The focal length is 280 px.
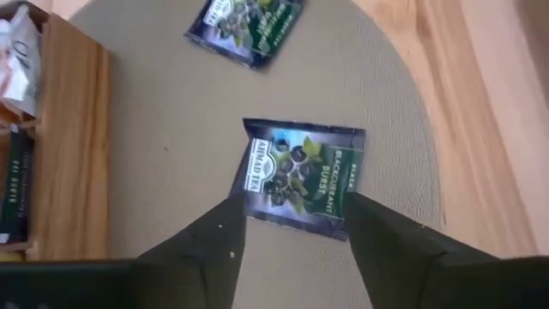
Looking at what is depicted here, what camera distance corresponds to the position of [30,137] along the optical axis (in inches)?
6.98

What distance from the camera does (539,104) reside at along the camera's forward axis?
149 mm

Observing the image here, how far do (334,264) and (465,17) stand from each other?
16.9 centimetres

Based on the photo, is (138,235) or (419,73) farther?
(138,235)

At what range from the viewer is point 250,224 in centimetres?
18.0

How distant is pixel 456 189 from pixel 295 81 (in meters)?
0.116

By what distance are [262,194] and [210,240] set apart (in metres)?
0.108

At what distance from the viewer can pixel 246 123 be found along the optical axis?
18.5 centimetres

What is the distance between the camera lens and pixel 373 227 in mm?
83

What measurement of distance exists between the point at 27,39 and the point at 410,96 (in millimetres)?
245

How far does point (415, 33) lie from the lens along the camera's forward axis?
0.175 metres

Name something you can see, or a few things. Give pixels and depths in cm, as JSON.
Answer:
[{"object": "dark navy square tea sachet", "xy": [302, 178], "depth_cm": 16.9}]

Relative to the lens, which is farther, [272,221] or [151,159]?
[151,159]

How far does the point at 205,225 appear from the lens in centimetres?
7.4

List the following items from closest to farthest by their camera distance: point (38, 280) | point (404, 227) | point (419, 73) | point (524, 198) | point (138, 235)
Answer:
point (38, 280) → point (404, 227) → point (524, 198) → point (419, 73) → point (138, 235)

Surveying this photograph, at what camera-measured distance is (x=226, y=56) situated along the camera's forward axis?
0.674 feet

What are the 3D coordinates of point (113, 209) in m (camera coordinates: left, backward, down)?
(0.121, -0.211, 0.041)

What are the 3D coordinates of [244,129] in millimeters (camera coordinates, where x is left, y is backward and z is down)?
(18, -184, -18)
